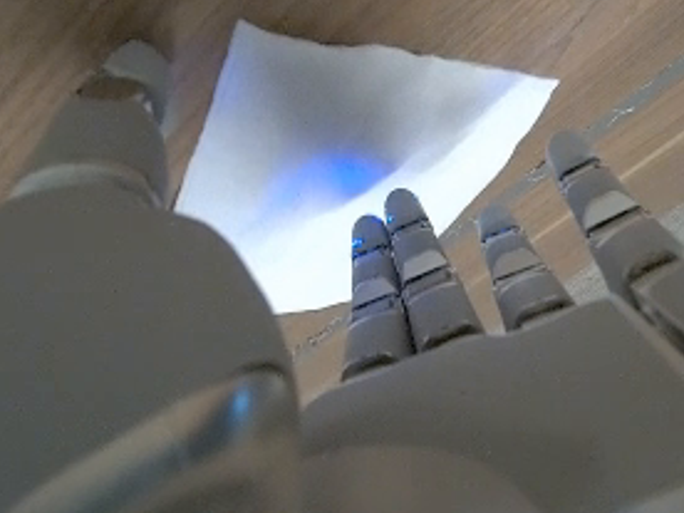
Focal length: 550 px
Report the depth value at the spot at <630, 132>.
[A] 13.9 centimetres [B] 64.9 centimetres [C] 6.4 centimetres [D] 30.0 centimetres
D
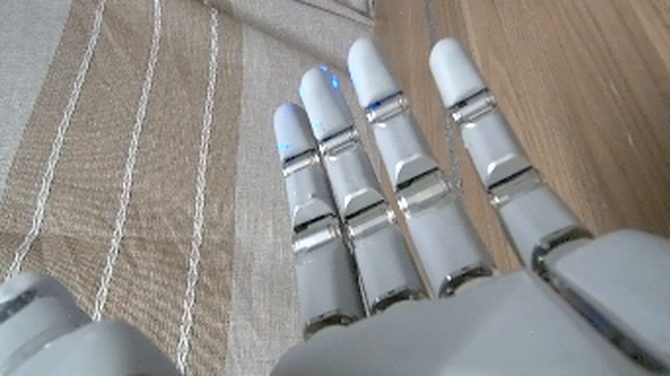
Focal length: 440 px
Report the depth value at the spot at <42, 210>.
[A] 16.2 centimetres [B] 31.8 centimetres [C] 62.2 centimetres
C
